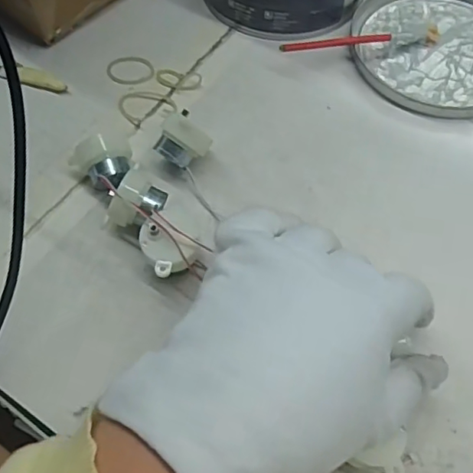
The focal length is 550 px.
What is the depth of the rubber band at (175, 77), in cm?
38.4
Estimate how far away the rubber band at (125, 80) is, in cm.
39.3
